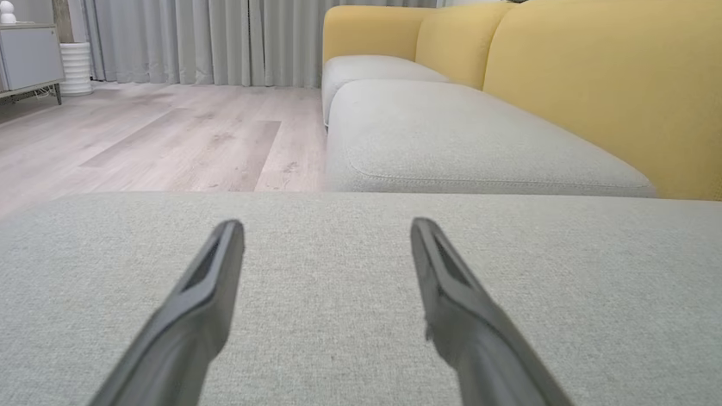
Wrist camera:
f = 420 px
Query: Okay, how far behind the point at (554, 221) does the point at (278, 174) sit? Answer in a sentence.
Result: The offset in depth of the point at (278, 174) relative to the point at (554, 221) is 1.16 meters.
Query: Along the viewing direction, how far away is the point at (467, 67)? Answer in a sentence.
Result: The range from the camera to the point at (467, 67) is 1.82 meters.
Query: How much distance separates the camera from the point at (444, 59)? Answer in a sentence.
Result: Relative to the camera, the point at (444, 59) sits at a depth of 2.14 meters.
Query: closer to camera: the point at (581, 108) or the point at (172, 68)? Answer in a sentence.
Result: Of the point at (172, 68) and the point at (581, 108), the one nearer the lens is the point at (581, 108).
